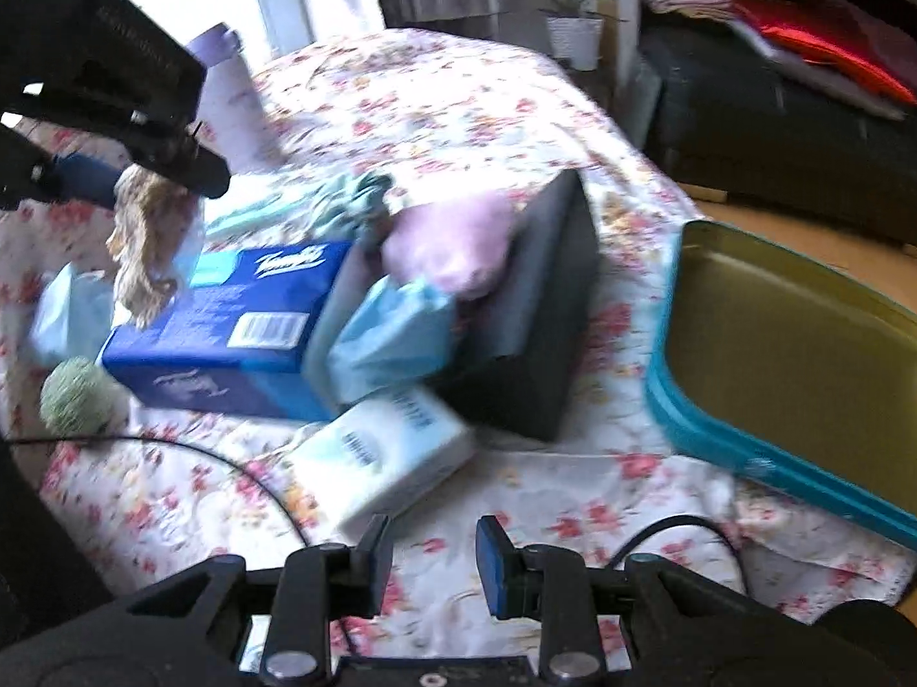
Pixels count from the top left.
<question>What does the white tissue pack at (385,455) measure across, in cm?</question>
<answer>Probably around 7 cm.</answer>
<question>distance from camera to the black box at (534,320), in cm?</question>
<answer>It's roughly 20 cm from the lens.</answer>
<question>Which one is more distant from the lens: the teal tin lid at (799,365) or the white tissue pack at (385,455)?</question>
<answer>The teal tin lid is farther.</answer>
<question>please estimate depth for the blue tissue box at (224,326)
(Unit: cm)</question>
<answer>Approximately 23 cm.</answer>
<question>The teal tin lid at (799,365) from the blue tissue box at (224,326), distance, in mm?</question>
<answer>Best guess: 358 mm.</answer>
